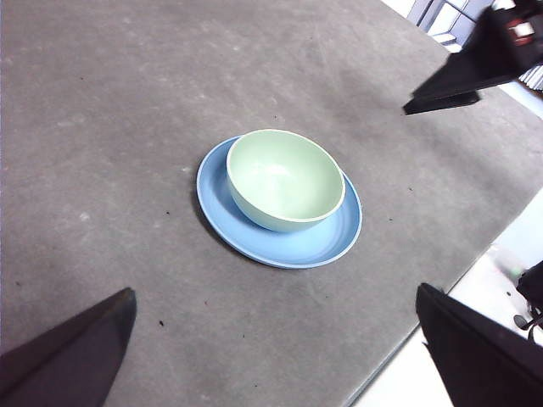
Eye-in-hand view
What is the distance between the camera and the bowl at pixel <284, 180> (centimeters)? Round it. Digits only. 49
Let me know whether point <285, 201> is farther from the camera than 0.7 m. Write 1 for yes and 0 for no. 0
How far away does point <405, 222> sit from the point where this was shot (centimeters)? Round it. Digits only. 52
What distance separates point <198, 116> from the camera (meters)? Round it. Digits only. 0.53
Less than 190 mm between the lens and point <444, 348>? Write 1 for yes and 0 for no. 1
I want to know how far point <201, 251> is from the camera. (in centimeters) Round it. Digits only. 40
